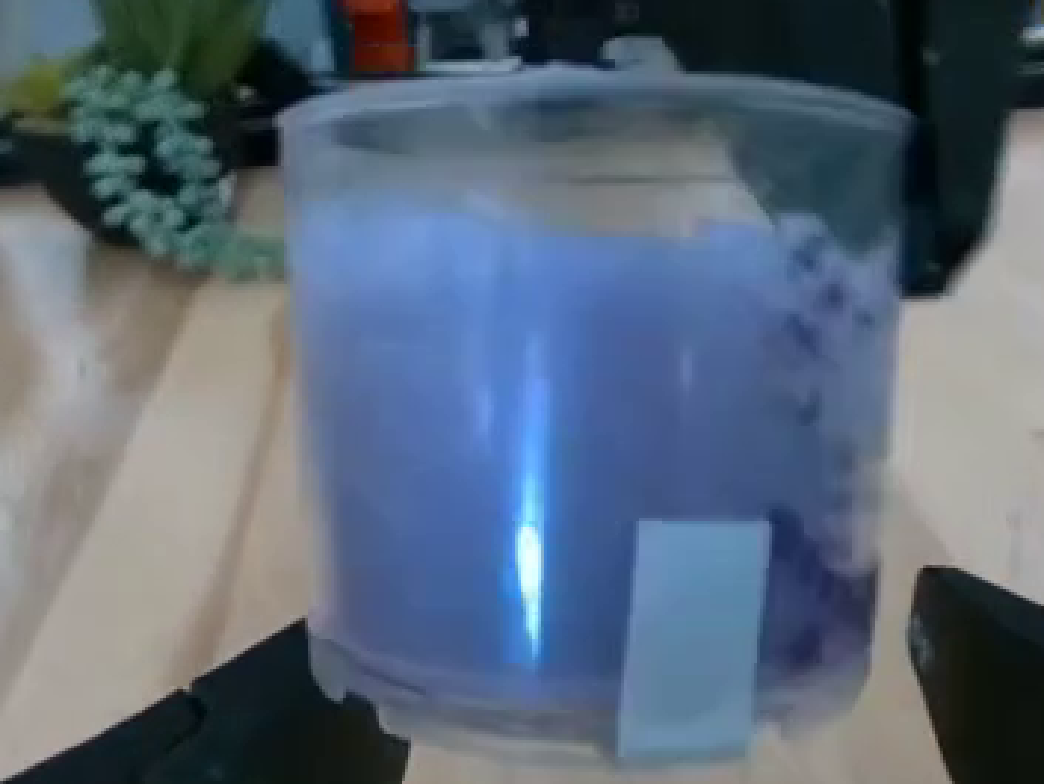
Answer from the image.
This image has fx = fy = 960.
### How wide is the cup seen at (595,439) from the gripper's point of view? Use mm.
45 millimetres

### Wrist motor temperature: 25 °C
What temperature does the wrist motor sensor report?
The wrist motor sensor reports 25 °C.

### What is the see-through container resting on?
It is resting on a light wooden surface.

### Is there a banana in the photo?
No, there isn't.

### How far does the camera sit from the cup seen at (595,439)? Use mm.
63 millimetres

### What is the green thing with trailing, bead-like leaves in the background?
It is a potted plant.

